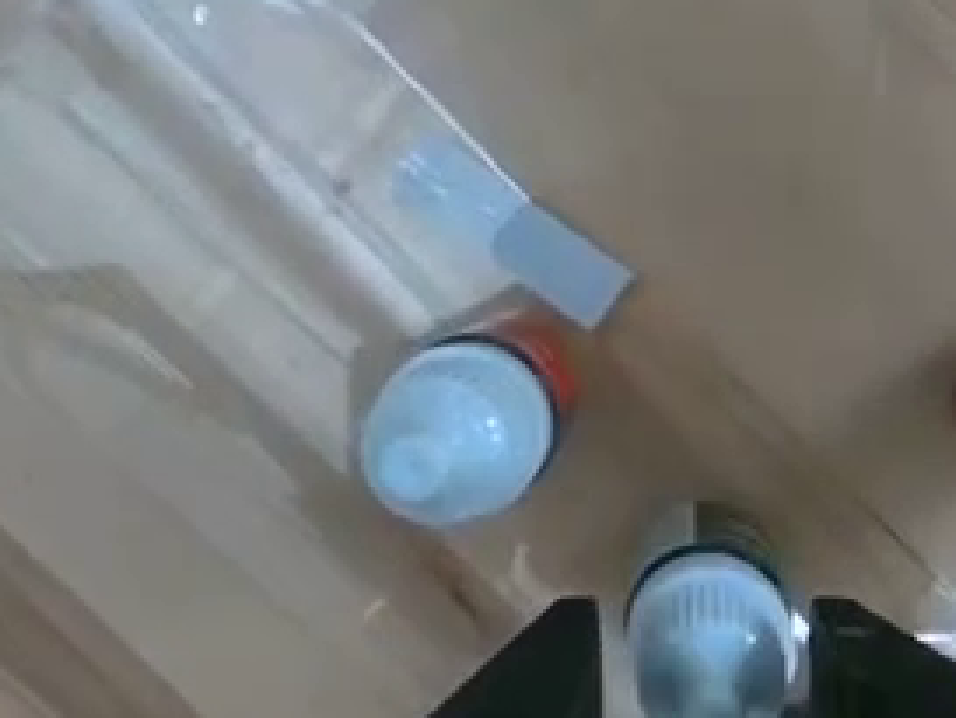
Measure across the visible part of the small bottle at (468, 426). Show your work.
True size ≈ 1.7 cm
Edges: (441, 344), (496, 510)
Apparent size = √((496 - 441)² + (510 - 344)²) = 175 px
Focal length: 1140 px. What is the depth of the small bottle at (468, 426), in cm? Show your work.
Distance from the camera = focal length × true size / apparent size = 1140 × 1.7 / 175 = 11.1 cm
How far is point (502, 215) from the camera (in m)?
0.146
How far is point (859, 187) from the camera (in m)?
0.141
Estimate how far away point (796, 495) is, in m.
0.148
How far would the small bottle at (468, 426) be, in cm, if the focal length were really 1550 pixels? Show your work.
Distance from the camera = focal length × true size / apparent size = 1550 × 1.7 / 175 = 15.1 cm
